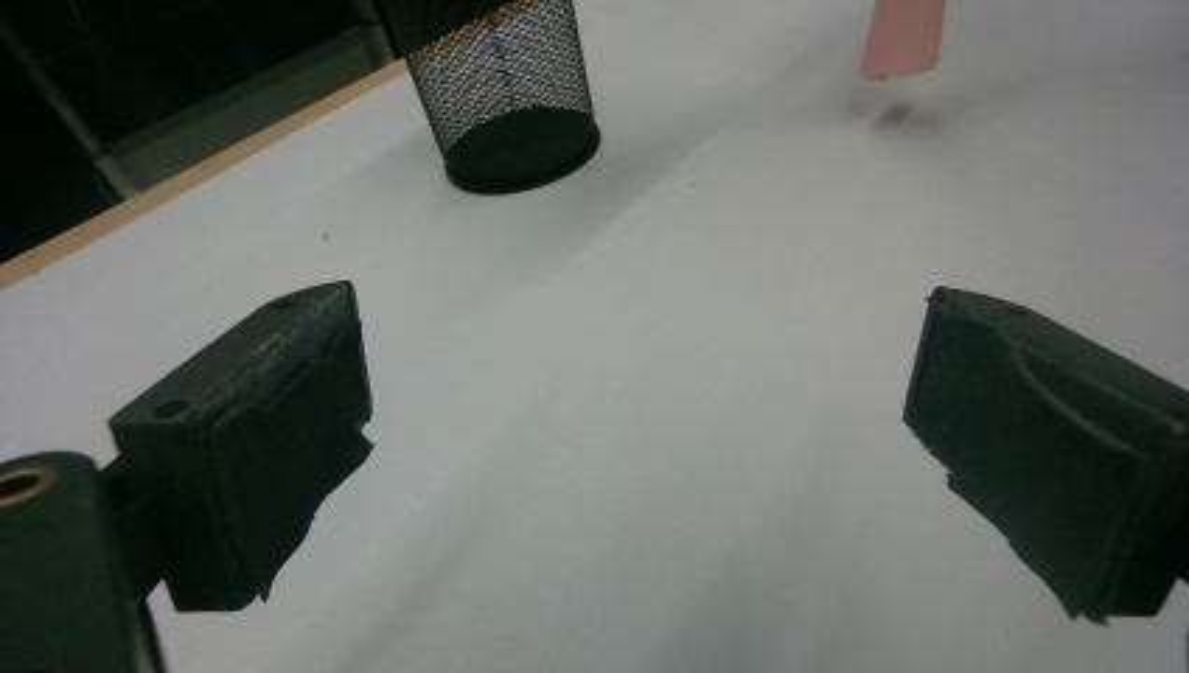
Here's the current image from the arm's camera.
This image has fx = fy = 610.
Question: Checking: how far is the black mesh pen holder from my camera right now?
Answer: 10.8 inches

